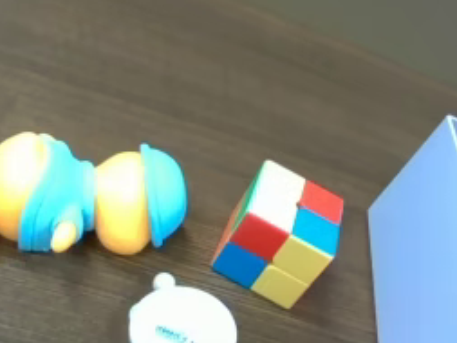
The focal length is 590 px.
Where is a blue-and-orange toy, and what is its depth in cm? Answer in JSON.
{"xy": [55, 197], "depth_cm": 27.0}
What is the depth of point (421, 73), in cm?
64.2
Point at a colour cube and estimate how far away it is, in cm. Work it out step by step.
Location: (280, 237)
Endpoints: (254, 290), (310, 183)
Span in pixels = sqrt((310 - 254)^2 + (290 - 183)^2) = 121 px
Physical span ≈ 6.6 cm
Distance from the camera = focal length * physical span / span in pixels = 590 * 6.6 / 121 = 32.2 cm
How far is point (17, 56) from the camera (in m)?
0.406
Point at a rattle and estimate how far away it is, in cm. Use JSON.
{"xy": [183, 331], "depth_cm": 27.0}
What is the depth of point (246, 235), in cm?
30.2
